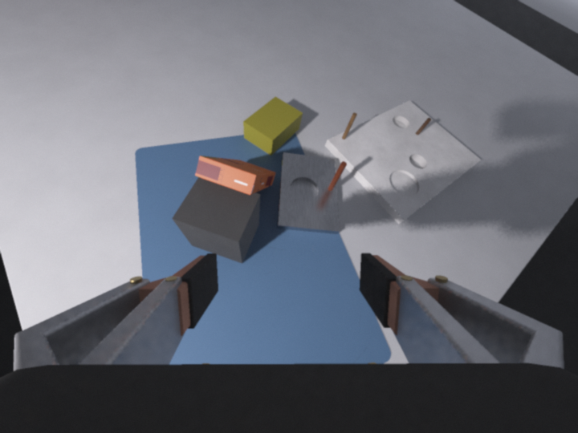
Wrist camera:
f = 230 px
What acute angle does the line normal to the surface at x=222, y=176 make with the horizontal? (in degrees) 49
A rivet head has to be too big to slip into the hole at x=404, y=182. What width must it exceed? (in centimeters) 4.4
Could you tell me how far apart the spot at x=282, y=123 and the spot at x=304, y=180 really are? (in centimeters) 8.7
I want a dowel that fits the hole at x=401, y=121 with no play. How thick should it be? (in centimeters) 3.0
